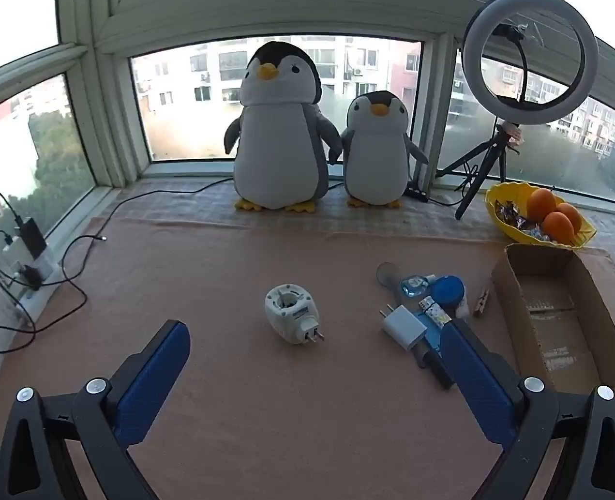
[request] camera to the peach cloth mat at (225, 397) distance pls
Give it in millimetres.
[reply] 292 mm
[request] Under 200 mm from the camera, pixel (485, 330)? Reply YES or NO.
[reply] NO
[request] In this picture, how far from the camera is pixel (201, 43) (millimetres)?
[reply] 464 mm
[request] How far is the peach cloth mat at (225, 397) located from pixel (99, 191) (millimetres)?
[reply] 598 mm
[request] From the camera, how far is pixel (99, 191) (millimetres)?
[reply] 593 mm
